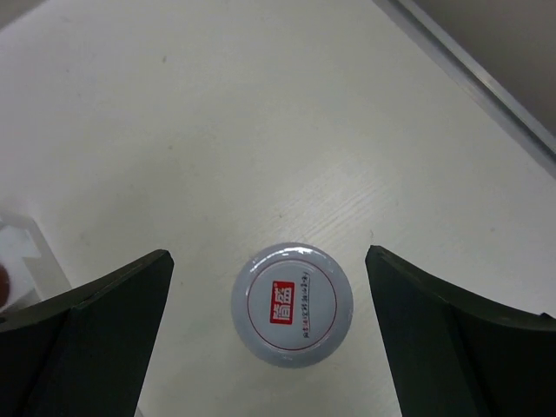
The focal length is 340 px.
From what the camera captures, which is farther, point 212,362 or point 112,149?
point 112,149

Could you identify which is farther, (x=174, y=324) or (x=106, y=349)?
(x=174, y=324)

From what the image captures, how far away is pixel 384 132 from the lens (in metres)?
0.286

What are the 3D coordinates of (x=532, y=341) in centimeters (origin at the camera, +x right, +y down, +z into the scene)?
(3.8, 2.0, 5.1)

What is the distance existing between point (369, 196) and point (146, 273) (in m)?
0.197

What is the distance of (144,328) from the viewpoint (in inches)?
4.71

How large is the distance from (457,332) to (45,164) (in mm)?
347

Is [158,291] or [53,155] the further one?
[53,155]

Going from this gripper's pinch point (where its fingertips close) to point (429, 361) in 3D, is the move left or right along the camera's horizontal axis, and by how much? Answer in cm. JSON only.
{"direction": "right", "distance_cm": 4.4}

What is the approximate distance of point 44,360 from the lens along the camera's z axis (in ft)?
0.229

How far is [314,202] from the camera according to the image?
277mm

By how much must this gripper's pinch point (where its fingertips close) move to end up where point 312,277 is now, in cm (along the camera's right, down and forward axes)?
(2.1, 1.4, 2.2)

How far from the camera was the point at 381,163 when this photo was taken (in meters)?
0.281

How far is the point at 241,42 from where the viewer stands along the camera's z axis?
31.7cm

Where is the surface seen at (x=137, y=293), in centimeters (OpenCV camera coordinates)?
(-4.8, 2.7, 11.4)

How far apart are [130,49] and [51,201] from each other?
0.161 meters

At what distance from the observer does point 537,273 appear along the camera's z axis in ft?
0.829

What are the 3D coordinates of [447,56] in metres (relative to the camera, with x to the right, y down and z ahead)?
(0.151, -0.139, 0.303)

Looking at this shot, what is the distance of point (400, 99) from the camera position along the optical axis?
292 mm

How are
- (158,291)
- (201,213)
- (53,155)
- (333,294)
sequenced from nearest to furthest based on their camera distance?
(158,291), (333,294), (201,213), (53,155)

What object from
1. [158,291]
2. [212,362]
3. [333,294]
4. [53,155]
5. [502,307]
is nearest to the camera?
[502,307]

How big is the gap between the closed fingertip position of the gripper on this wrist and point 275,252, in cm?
2.7

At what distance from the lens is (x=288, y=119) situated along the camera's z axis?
296 mm

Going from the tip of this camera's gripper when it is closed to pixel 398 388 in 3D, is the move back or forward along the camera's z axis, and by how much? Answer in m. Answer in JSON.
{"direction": "back", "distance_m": 0.038}

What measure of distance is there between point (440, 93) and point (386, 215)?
12.0cm

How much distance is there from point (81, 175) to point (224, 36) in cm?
18.3

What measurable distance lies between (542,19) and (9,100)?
47.0 cm
